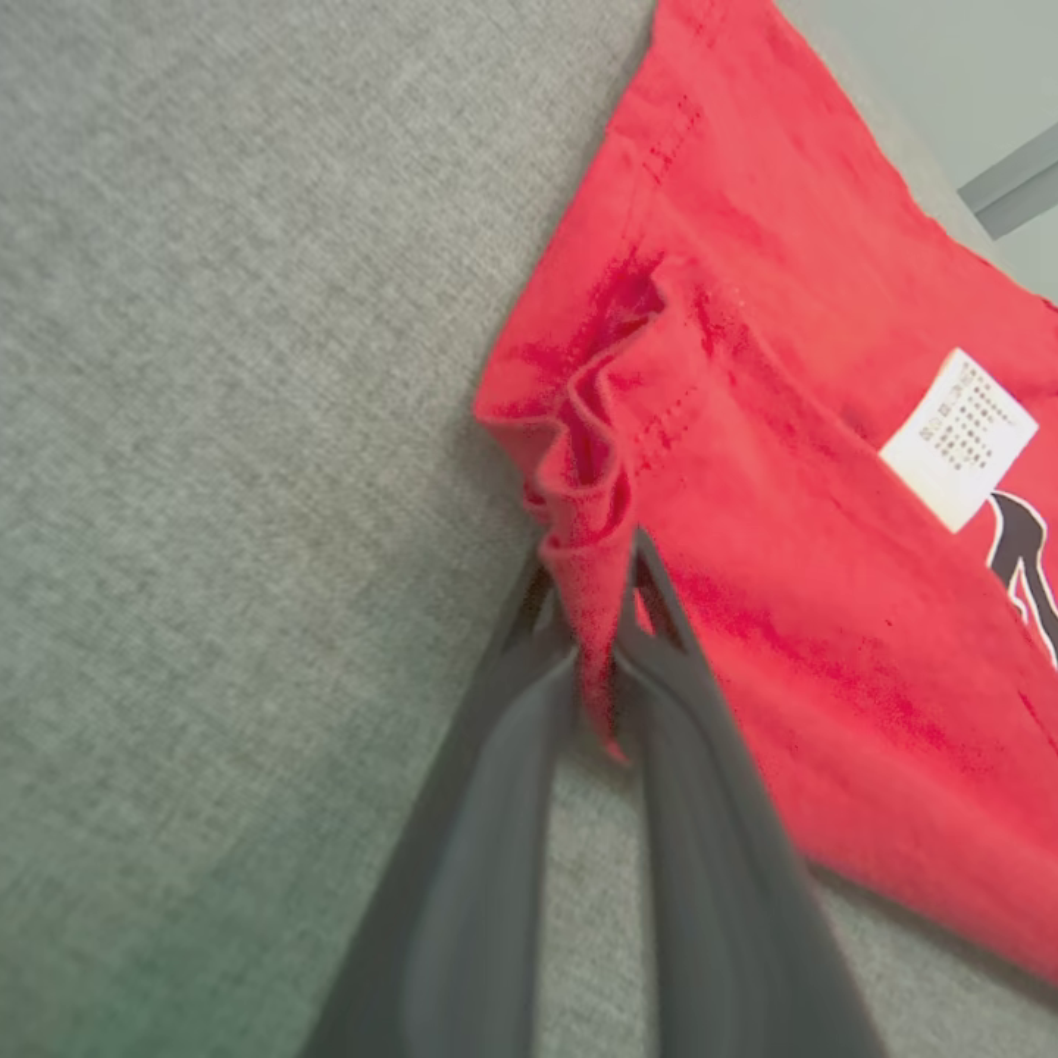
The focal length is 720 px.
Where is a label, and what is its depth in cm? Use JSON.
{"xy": [958, 438], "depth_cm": 15.0}
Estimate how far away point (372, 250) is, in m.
0.112
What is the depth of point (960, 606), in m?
0.153
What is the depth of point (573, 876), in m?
0.106
